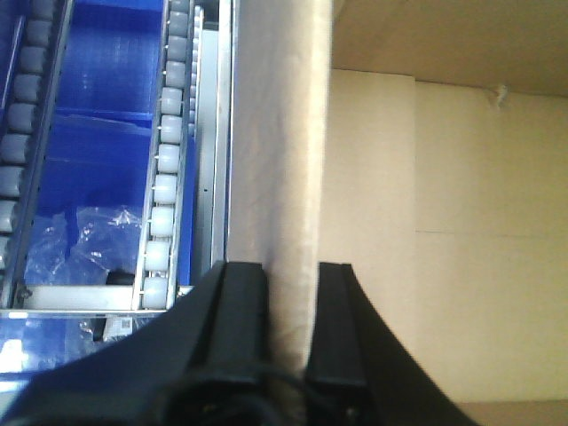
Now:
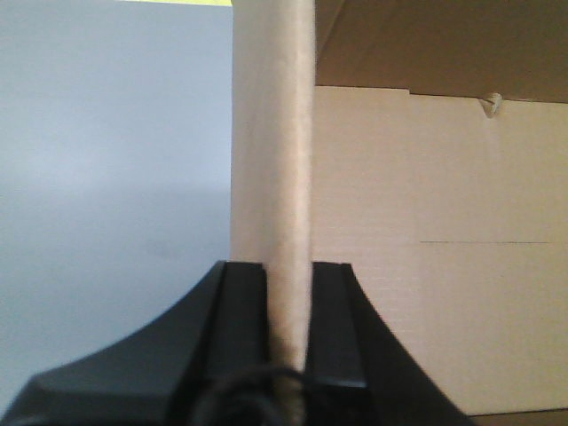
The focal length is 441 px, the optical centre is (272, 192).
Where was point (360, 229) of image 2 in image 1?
[353, 189]
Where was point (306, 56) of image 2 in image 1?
moved
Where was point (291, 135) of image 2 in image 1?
moved
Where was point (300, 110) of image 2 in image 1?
moved
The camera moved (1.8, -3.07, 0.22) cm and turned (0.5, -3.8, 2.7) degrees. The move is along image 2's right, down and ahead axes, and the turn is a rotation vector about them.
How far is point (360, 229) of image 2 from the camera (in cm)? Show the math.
Match in image 1: (353, 189)
Lens distortion: small
With the camera's turn undone = (353, 189) rotated by (-0.5, 3.8, -2.7) degrees = (383, 188)
Parallax in y = 188 - 229 = -41 px
Pixels from centre = 188 - 192 = -4 px
Depth = (focal length · move down - pixels from centre · move ahead) / parallax = (441 · (-3.07) - (-4) · 0.22) / (-41) = (-1353.87 - (-0.88)) / (-41) = -1352.99 / (-41) = 33.0 cm
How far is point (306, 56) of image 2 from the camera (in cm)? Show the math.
Match in image 1: it moved, so can't triangulate
Depth ≈ 9.8 cm
